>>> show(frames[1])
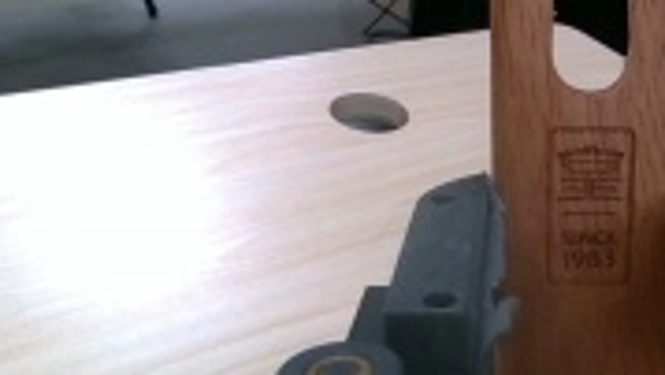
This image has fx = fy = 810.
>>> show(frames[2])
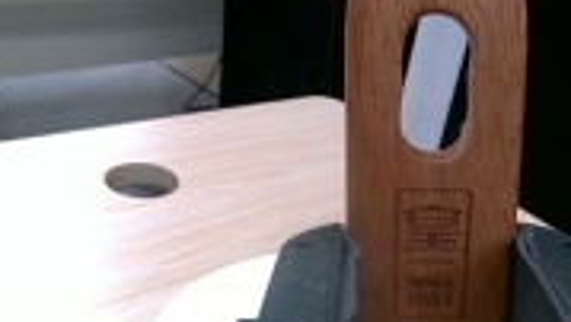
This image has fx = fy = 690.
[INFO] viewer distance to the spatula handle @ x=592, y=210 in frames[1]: 8.8 centimeters
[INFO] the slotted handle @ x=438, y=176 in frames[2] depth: 8.8 centimeters
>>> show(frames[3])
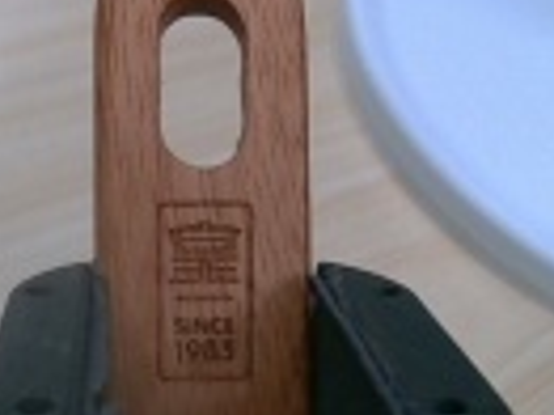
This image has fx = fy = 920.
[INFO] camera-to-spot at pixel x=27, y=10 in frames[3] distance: 27.2 centimeters
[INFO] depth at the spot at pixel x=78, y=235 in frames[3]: 22.7 centimeters
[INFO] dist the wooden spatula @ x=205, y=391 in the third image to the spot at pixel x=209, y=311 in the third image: 0.8 centimeters
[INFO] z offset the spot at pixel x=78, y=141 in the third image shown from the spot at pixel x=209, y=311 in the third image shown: 15.2 centimeters
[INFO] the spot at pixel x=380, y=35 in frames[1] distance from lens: 222.8 centimeters
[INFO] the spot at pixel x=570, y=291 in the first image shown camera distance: 8.9 centimeters
